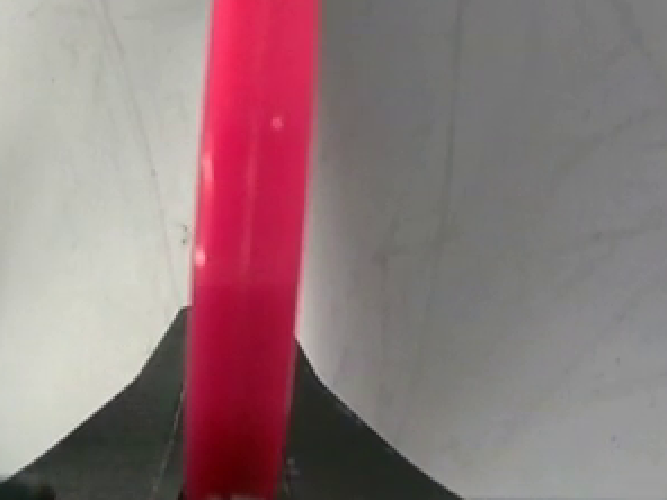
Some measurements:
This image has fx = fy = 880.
The camera is separated from the spot at pixel x=321, y=167 by 38.2 cm.
In the real scene, the spot at pixel x=397, y=334 and the spot at pixel x=372, y=136 are separated by 8.4 cm, point to point.
The picture puts the spot at pixel x=652, y=19 at a depth of 29.0 cm.
Of the spot at pixel x=587, y=203 and the spot at pixel x=372, y=136, the one in front from the camera's view is the spot at pixel x=587, y=203.
The spot at pixel x=341, y=158 has a depth from the camera of 37.5 cm.
Looking through the camera, the spot at pixel x=397, y=334 is about 33.6 cm away.
Seen from the camera, the spot at pixel x=98, y=311 lies at a depth of 48.5 cm.
